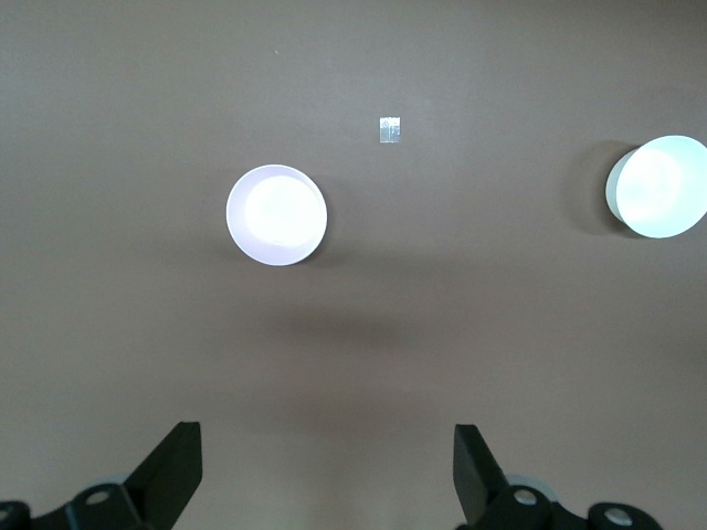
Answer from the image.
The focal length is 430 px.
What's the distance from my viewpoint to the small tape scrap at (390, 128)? 528 millimetres
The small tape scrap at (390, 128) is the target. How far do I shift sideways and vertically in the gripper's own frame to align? right: 51 millimetres, up: 204 millimetres
